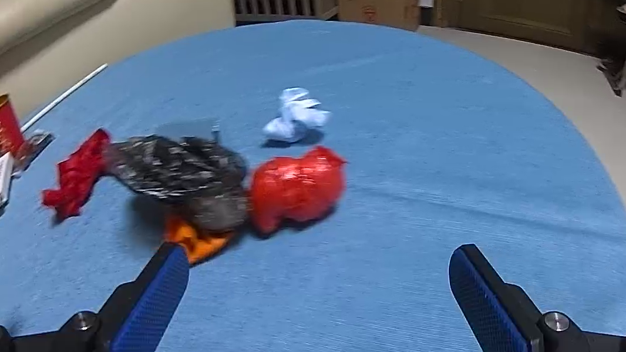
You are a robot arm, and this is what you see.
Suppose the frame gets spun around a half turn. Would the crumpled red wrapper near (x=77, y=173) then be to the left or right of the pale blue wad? right
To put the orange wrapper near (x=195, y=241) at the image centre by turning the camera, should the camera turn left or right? left
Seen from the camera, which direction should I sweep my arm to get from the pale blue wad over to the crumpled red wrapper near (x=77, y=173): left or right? left
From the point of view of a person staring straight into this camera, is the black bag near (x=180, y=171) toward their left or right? right
